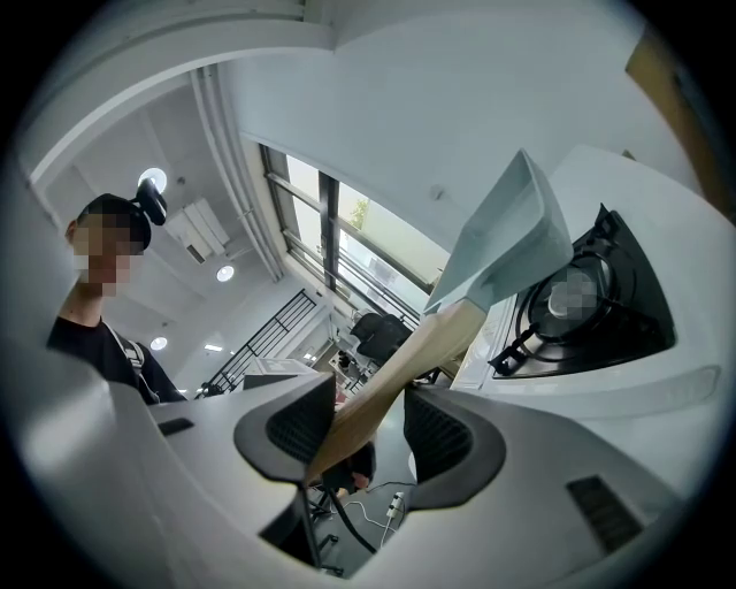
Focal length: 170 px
Checking pixel [248, 173] against pixel [290, 158], the one with less depth is pixel [290, 158].
The scene depth at pixel [240, 315] is 526 centimetres.
The distance from the camera to pixel [342, 267] is 378 centimetres.
The distance between the lens and pixel [327, 182] is 206 centimetres.
